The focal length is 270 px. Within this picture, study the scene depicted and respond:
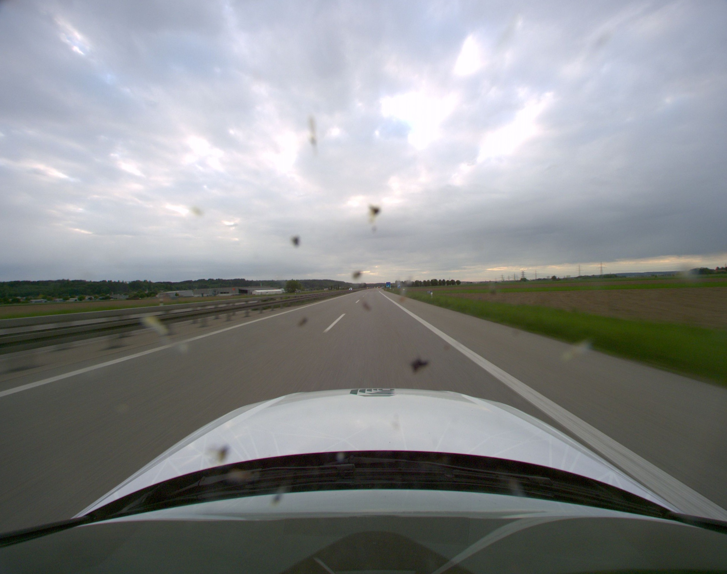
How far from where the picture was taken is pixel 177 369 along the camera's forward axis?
5.02 m

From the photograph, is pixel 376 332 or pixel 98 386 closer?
pixel 98 386

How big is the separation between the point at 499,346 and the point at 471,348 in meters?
0.79

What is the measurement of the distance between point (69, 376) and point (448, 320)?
36.7 ft

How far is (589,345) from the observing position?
6695mm

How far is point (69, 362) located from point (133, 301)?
26.8 meters

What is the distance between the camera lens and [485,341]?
23.9 ft

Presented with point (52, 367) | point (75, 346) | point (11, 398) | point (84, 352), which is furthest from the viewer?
point (75, 346)

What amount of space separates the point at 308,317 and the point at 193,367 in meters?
8.39

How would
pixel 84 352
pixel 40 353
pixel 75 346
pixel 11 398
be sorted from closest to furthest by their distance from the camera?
pixel 11 398 → pixel 84 352 → pixel 40 353 → pixel 75 346

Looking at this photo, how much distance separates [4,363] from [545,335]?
13870mm

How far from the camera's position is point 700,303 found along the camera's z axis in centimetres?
2449

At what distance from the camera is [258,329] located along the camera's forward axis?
10030mm

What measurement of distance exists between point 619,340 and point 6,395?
11.2 metres

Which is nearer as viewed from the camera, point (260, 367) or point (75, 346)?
point (260, 367)

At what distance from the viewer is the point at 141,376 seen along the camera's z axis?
4.71 metres

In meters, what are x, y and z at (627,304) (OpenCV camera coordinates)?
(25.10, 1.85, 26.34)

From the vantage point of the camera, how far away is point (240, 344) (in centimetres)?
724

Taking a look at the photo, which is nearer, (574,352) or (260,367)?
(260,367)

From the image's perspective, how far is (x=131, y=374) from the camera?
485cm

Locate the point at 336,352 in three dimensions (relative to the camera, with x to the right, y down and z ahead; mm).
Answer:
(-740, 1546, 6364)

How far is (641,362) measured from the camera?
526cm

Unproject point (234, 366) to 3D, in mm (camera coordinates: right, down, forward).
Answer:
(-2603, 1554, 5263)
